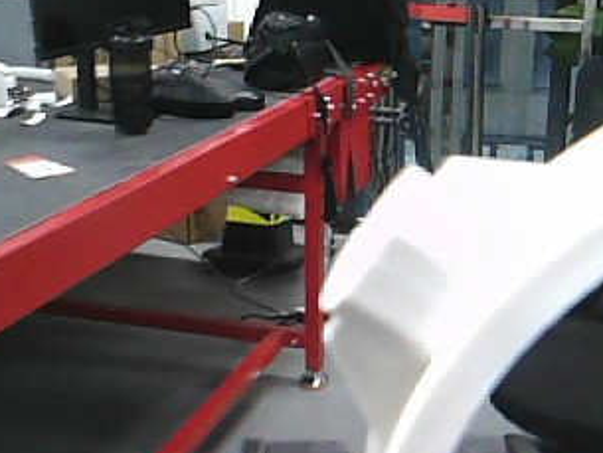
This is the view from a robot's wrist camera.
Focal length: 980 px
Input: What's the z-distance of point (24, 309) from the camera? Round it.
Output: 128cm.
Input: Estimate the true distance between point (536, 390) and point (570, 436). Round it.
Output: 12cm.
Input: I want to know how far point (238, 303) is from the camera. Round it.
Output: 313cm.
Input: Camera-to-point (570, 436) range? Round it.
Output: 155cm.
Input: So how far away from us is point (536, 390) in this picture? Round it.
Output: 164cm.
